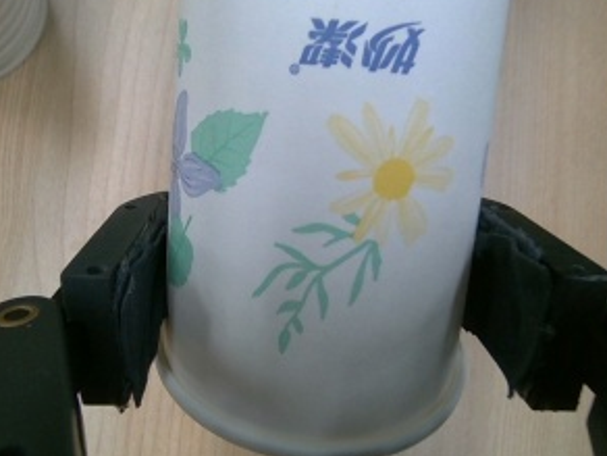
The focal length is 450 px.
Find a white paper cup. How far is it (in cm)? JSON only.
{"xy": [339, 59], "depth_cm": 6.4}
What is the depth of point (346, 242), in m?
0.071
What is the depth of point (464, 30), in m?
0.067
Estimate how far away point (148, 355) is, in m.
0.085
